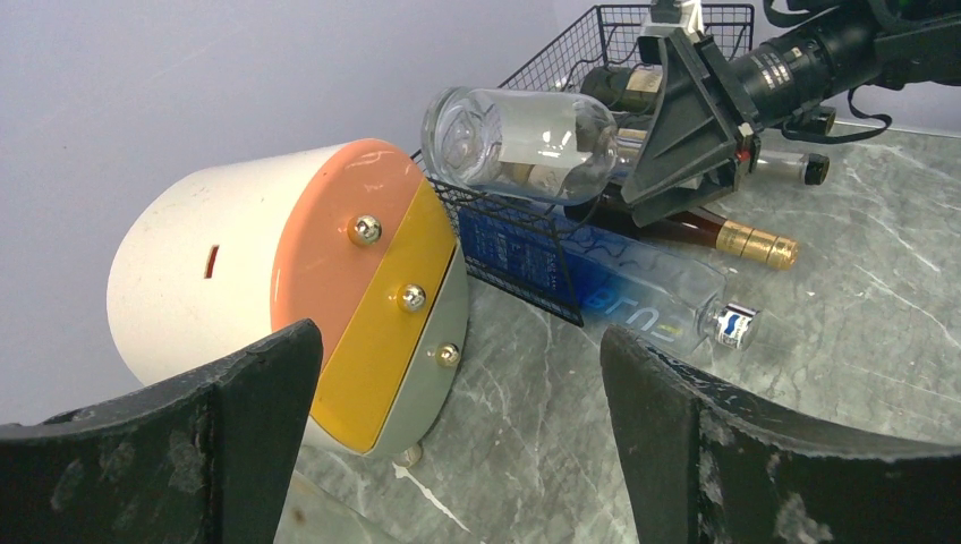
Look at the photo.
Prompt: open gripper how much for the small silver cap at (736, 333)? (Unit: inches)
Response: 1.2 inches

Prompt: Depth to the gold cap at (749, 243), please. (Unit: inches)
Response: 17.2 inches

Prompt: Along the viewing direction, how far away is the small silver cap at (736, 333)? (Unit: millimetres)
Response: 363 millimetres

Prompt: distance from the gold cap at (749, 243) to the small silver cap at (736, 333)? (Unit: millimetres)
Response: 115 millimetres

